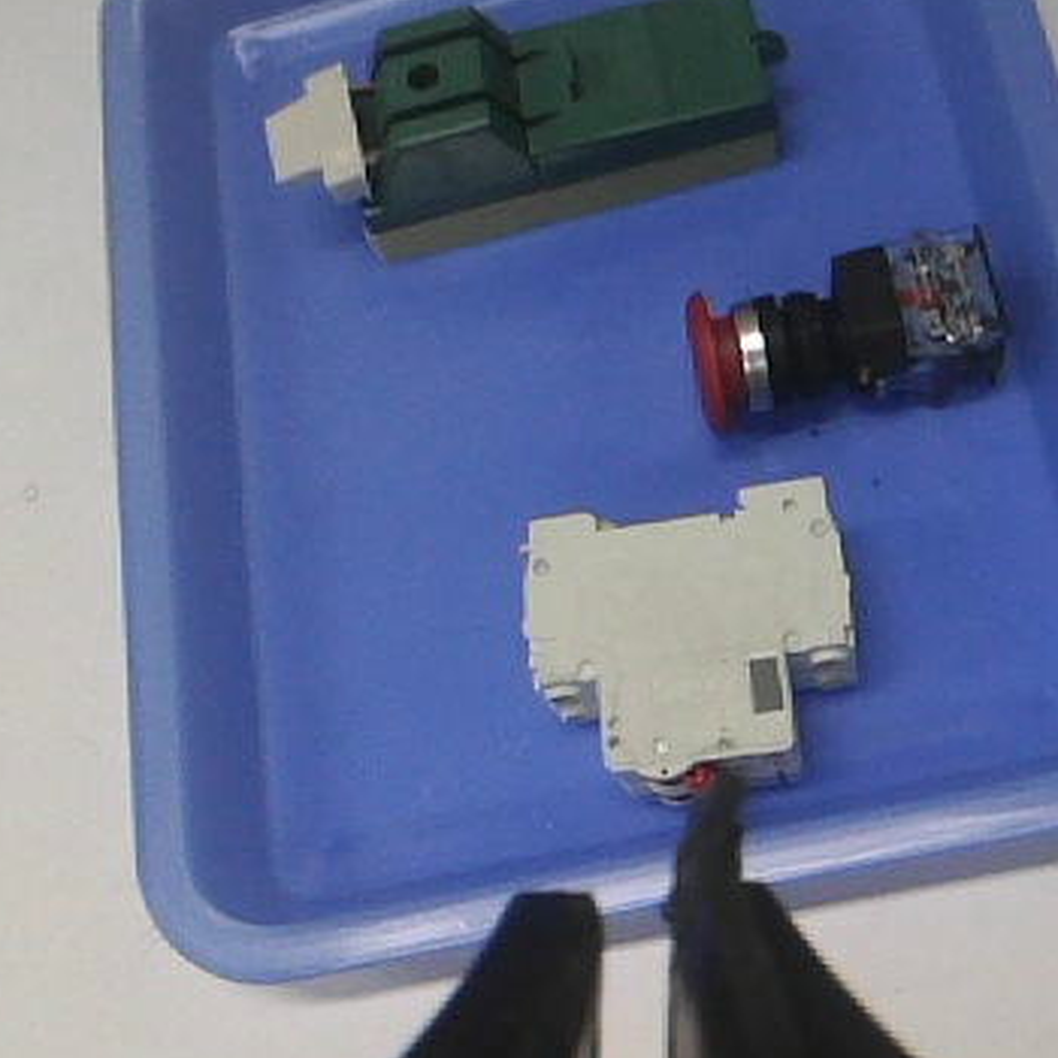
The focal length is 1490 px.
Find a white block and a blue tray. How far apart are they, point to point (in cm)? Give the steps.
White block: pixel (690, 633), depth ≈ 33.6 cm
Blue tray: pixel (237, 590), depth ≈ 39.0 cm
Difference across the image ≈ 11.7 cm
Depth difference = 39.0 - 33.6 = 5.4 cm
Total distance = √(difference across the image² + depth difference²) = √(11.7² + 5.4²) = 12.9 cm
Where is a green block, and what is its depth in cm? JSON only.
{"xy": [536, 119], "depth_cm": 39.0}
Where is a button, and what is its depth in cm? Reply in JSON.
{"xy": [847, 327], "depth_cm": 35.9}
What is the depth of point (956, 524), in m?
0.37
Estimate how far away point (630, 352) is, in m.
0.40
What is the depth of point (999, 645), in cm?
35.8
